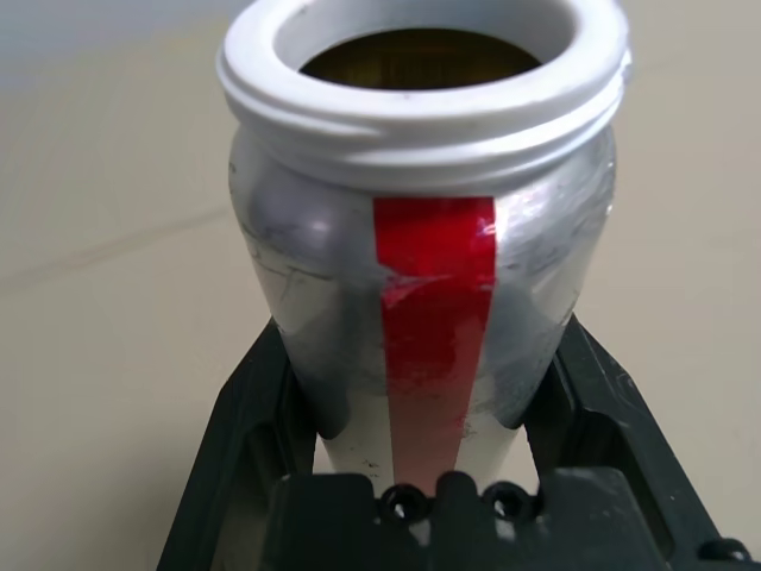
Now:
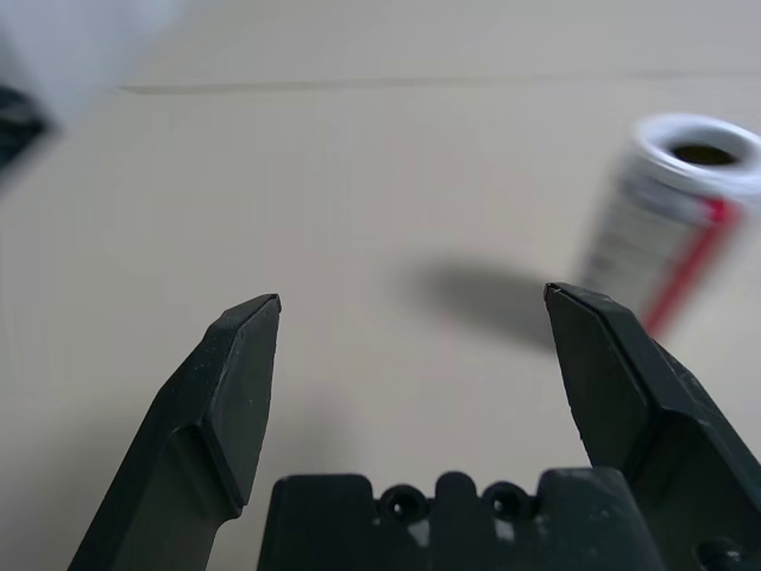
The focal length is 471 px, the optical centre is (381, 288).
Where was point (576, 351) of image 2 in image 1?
on the gripper
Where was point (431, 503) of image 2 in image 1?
on the gripper
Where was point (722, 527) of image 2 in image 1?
on the gripper
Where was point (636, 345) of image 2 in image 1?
on the gripper
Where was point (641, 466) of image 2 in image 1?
on the gripper
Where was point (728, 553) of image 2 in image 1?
on the gripper
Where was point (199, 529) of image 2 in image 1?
on the gripper
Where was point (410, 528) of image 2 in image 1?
on the gripper
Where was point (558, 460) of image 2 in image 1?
out of view
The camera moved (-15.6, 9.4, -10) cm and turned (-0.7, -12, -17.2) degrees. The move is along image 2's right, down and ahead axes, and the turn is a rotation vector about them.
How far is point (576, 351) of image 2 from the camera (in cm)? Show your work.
Same point in image 1: it moves with the camera, so can't triangulate
Depth ≈ 10.9 cm
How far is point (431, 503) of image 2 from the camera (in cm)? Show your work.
Same point in image 1: it moves with the camera, so can't triangulate
Depth ≈ 6.2 cm
